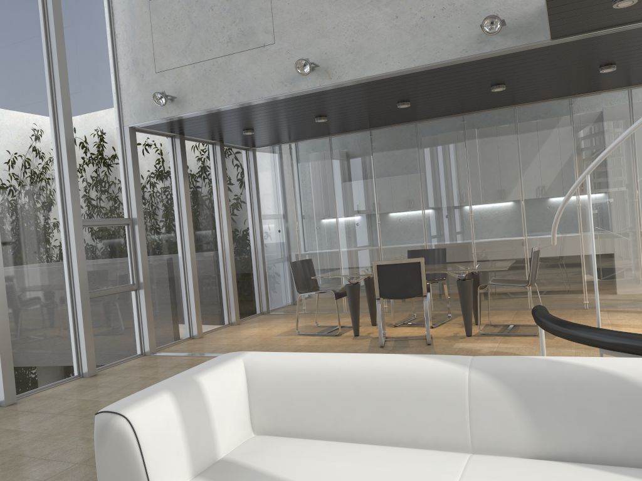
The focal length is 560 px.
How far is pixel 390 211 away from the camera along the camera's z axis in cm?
806

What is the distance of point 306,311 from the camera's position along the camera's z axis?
869 cm

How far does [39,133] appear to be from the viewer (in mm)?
5496

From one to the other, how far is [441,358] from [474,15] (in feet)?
11.6

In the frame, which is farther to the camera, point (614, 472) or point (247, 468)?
point (247, 468)

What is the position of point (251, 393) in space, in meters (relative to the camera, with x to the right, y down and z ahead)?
(-0.33, 0.73, 2.64)

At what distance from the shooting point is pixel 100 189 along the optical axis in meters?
6.16

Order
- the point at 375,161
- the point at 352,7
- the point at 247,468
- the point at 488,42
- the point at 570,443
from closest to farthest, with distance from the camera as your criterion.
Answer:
the point at 570,443, the point at 247,468, the point at 488,42, the point at 352,7, the point at 375,161

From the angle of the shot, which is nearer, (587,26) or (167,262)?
(587,26)

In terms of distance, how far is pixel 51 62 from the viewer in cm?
564

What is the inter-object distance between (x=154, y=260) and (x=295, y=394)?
476 cm

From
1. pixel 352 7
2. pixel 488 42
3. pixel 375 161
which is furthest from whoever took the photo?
pixel 375 161

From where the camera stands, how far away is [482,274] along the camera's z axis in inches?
298

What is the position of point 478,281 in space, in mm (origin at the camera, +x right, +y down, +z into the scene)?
(1859, 484, 6556)

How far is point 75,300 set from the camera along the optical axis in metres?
5.70

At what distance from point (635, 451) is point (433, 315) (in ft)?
18.3

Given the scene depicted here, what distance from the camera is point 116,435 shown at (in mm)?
2050

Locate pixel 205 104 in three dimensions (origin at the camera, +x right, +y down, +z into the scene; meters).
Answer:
(-1.24, -1.47, 6.00)

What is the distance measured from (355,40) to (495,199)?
3.28 m

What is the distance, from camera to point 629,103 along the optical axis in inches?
267

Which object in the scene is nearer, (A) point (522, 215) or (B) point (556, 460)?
(B) point (556, 460)

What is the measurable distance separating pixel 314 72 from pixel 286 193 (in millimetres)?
3438

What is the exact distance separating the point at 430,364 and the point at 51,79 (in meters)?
5.08
